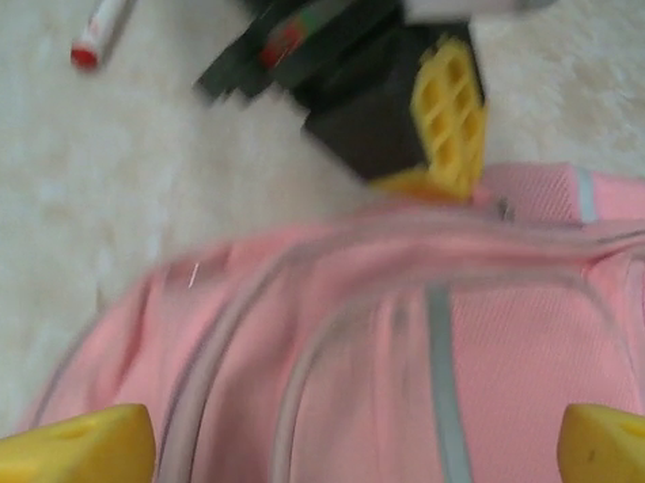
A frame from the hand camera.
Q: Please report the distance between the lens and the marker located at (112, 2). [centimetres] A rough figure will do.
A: Approximately 35 cm.
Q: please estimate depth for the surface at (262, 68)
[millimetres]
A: Approximately 166 mm.
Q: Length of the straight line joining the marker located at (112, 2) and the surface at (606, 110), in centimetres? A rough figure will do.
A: Approximately 41 cm.
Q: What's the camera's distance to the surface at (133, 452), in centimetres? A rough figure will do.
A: Approximately 9 cm.
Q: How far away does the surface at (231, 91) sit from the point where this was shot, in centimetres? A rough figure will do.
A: Approximately 18 cm.
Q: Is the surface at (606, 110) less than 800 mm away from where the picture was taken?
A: Yes.
